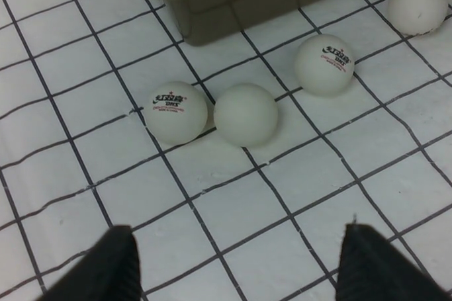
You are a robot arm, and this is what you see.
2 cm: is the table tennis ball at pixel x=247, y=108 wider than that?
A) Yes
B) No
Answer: A
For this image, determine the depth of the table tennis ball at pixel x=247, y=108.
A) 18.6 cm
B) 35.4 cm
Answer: B
